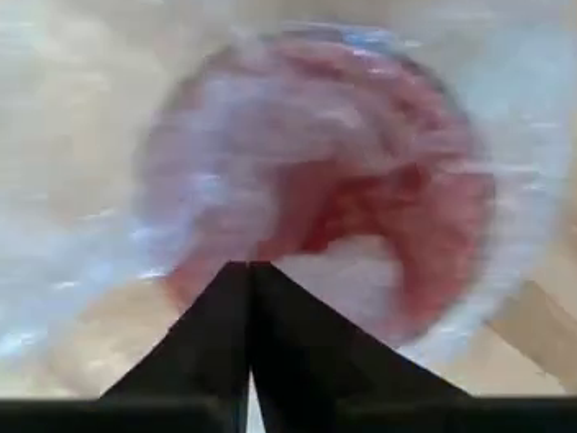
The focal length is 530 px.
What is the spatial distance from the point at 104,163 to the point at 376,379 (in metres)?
0.21

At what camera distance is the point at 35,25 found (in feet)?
0.77

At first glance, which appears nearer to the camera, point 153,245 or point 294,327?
point 294,327

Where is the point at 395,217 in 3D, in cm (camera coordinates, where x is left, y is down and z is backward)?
(-4.5, 0.0, -24.1)

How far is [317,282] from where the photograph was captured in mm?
251

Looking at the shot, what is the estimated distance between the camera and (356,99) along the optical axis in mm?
233

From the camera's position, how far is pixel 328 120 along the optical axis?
0.24 meters

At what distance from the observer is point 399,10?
226mm

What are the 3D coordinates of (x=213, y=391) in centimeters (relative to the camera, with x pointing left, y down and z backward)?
(0.8, 1.9, -5.8)

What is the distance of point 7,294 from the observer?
26.9 cm

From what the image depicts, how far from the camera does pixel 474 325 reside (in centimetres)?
25.3

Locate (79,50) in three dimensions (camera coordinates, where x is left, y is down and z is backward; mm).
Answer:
(98, -79, -236)

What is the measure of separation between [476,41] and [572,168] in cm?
6.6

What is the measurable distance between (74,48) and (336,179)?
137 millimetres

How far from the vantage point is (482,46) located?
0.23 meters

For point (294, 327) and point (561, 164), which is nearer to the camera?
point (294, 327)

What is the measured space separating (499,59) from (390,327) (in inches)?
4.83

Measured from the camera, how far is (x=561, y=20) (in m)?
0.22

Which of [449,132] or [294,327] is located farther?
[449,132]

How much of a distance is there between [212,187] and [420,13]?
0.12 meters

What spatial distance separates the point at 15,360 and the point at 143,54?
0.596 feet
